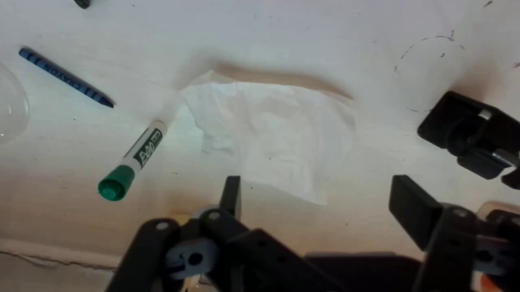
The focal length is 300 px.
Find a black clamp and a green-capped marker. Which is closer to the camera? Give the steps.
Black clamp: pixel (467, 129), depth ~ 29.4 cm
Green-capped marker: pixel (138, 158), depth ~ 24.4 cm
Depths: 24.4 < 29.4
Answer: green-capped marker
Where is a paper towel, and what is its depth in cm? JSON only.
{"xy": [276, 134], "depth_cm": 32.9}
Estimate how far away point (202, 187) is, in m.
0.35
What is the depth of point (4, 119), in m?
0.30
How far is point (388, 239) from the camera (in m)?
0.42
